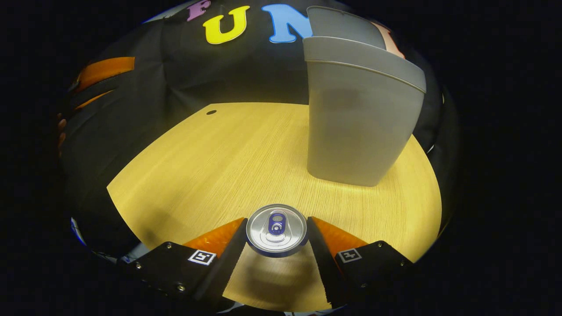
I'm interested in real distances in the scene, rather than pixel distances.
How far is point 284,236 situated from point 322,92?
0.621 ft

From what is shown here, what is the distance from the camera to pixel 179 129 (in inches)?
19.22

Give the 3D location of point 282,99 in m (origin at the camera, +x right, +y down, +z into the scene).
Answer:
(0.020, -0.313, 0.561)

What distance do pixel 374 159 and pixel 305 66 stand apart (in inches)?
18.69

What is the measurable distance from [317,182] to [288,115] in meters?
0.323

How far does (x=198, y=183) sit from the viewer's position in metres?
0.279

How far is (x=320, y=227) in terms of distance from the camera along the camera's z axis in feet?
0.393

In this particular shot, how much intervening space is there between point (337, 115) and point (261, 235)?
0.183 metres

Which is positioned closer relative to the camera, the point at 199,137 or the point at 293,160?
the point at 293,160

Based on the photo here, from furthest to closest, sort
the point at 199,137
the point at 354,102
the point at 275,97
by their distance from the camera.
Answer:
the point at 275,97 > the point at 199,137 > the point at 354,102

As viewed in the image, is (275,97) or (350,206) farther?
(275,97)

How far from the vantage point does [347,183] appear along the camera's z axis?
26.0 cm

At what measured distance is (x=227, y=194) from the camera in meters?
0.259

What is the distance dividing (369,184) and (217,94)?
77.1cm

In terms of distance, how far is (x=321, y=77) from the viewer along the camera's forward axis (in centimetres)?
13.2

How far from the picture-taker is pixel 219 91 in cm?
58.5

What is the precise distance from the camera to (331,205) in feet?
0.755

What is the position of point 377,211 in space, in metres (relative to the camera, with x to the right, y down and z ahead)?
(0.195, 0.111, 0.206)

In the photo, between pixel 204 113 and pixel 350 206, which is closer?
pixel 350 206

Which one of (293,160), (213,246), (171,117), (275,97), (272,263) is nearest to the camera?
(213,246)

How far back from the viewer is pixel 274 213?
0.133 meters

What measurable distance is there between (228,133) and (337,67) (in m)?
0.381

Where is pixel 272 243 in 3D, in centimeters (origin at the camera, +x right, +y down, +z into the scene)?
(-0.5, 8.7, 11.0)
